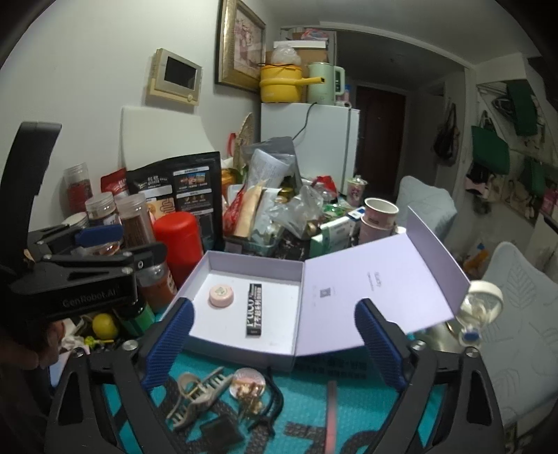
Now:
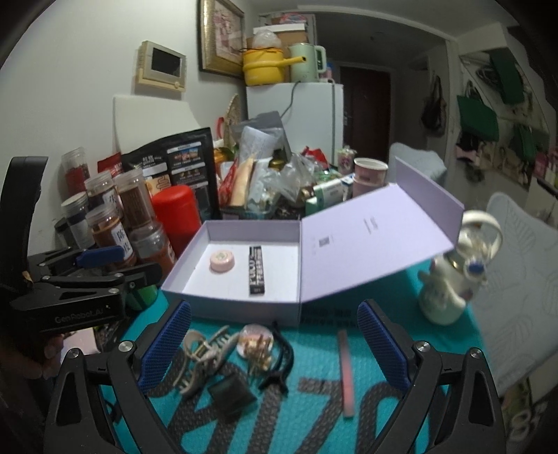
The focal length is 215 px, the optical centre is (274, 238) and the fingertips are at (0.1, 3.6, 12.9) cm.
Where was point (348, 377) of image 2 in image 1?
[332, 426]
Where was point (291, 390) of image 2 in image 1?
[277, 432]
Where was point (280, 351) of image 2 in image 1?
[271, 396]
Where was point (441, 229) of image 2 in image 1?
[444, 295]
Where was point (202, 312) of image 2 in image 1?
[198, 348]
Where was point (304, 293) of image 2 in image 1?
[300, 345]
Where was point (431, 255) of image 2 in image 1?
[430, 324]
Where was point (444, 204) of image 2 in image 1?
[450, 269]
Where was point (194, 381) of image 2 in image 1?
[187, 417]
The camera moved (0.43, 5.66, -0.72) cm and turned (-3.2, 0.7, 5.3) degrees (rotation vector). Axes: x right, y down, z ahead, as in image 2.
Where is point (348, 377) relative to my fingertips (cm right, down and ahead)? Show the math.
In image 1: (332, 426)
Lens distortion: too large to triangulate
Depth ≈ 22.0 cm
Right of the camera ≈ 9.4 cm
Down from the camera ≈ 17.6 cm
Offset = (right, down, depth) - fingertips = (9.4, 17.6, 22.0) - (0.1, 3.6, 12.9) = (9.3, 14.0, 9.1) cm
Between the fingers? no
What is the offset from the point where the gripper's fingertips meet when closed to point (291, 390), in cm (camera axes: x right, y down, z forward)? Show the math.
In image 1: (277, 432)
Lens distortion: too large to triangulate
Depth ≈ 22.3 cm
Right of the camera ≈ 2.1 cm
Down from the camera ≈ 19.3 cm
Offset = (right, down, depth) - fingertips = (2.1, 19.3, 22.3) - (0.1, 3.6, 12.9) = (2.0, 15.7, 9.4) cm
Between the fingers? no
